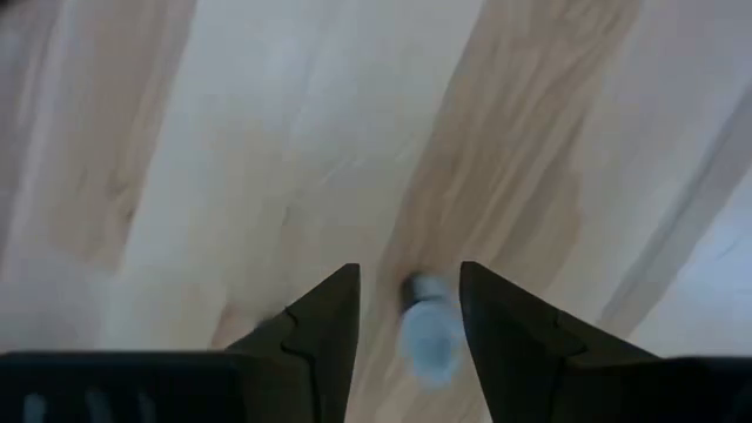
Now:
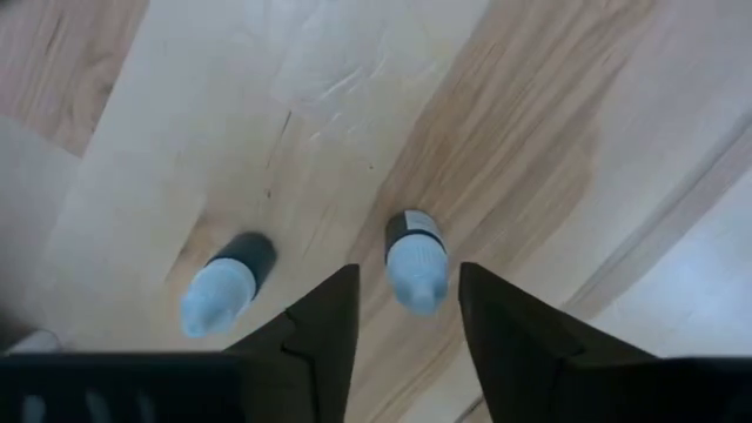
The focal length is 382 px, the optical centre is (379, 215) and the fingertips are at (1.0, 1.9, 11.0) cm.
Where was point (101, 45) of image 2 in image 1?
[122, 177]
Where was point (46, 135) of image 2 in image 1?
[85, 260]
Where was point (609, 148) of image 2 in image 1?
[591, 188]
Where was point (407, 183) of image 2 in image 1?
[407, 252]
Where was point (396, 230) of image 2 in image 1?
[405, 298]
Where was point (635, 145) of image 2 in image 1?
[614, 181]
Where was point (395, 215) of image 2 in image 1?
[401, 283]
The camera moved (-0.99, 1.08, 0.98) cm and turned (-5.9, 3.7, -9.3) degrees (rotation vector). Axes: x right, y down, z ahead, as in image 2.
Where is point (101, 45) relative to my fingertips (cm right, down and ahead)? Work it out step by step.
Match in image 1: (122, 177)
Lens distortion: small
Corrected for the turn = (122, 177) rotated by (5.9, -3.7, 9.3) degrees = (92, 88)
Disparity in y = 88 - 45 = 43 px
Pixels from centre = 88 - 215 = -127 px
Depth = (focal length * move down - pixels from centre * move ahead) / disparity = (382 * 1.08 - (-127) * 0.98) / 43 = (412.56 - (-124.46)) / 43 = 537.02 / 43 = 12.5 cm
Right of the camera = (x - centre x) * depth / focal length = (101 - 379) * 12.5 / 382 = -9.1 cm
Down from the camera = (y - centre y) * depth / focal length = (45 - 215) * 12.5 / 382 = -5.6 cm
Offset = (right, down, depth) - fingertips = (-9.1, -5.6, 12.5) - (1.0, 1.9, 11.0) = (-10.1, -7.5, 1.5) cm
If I closed now, would that point be between the fingertips? no
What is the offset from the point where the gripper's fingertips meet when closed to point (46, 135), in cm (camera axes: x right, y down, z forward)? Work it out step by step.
Match in image 1: (85, 260)
Lens distortion: small
Corrected for the turn = (85, 260) rotated by (5.9, -3.7, 9.3) degrees = (43, 169)
Disparity in y = 169 - 135 = 34 px
Pixels from centre = 169 - 215 = -46 px
Depth = (focal length * move down - pixels from centre * move ahead) / disparity = (382 * 1.08 - (-46) * 0.98) / 34 = (412.56 - (-45.08)) / 34 = 457.64 / 34 = 13.5 cm
Right of the camera = (x - centre x) * depth / focal length = (46 - 379) * 13.5 / 382 = -11.8 cm
Down from the camera = (y - centre y) * depth / focal length = (135 - 215) * 13.5 / 382 = -2.8 cm
Offset = (right, down, depth) - fingertips = (-11.8, -2.8, 13.5) - (1.0, 1.9, 11.0) = (-12.8, -4.7, 2.5) cm
If I closed now, would that point be between the fingertips? no
